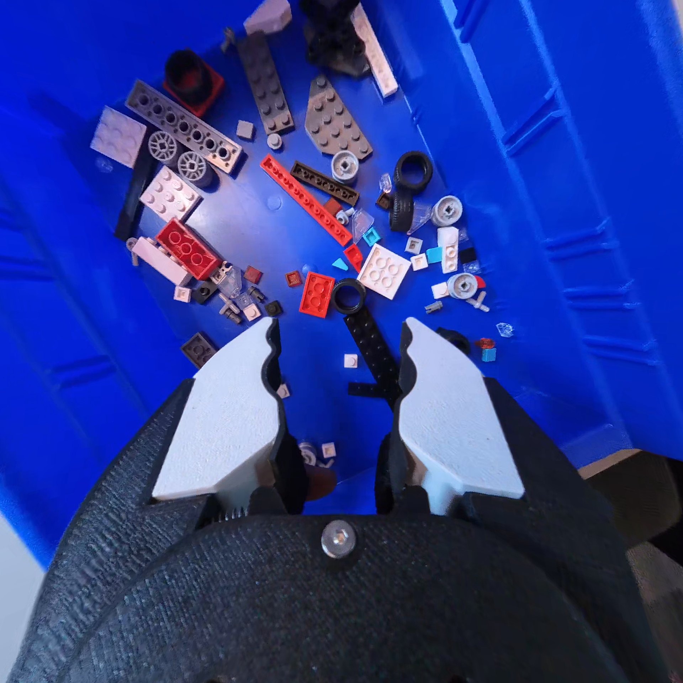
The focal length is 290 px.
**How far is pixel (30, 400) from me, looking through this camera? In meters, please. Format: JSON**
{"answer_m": 0.098}

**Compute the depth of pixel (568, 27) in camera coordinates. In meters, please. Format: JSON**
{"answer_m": 0.080}

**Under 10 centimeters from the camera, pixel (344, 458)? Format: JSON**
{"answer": false}

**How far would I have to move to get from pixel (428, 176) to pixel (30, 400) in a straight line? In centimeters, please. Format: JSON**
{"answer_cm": 19.5}

